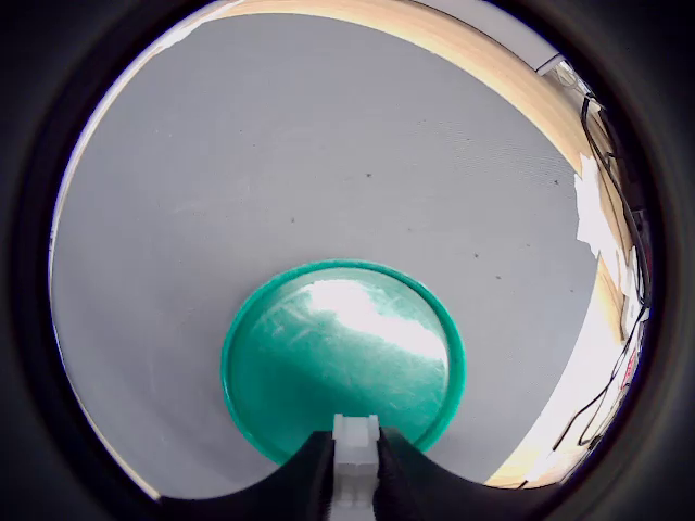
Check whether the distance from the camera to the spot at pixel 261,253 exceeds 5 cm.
yes
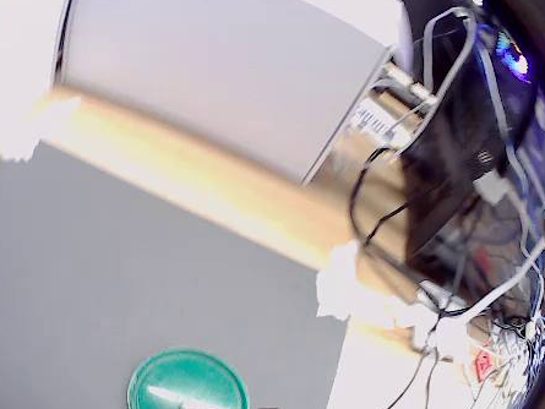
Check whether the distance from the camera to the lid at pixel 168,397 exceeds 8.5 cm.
yes
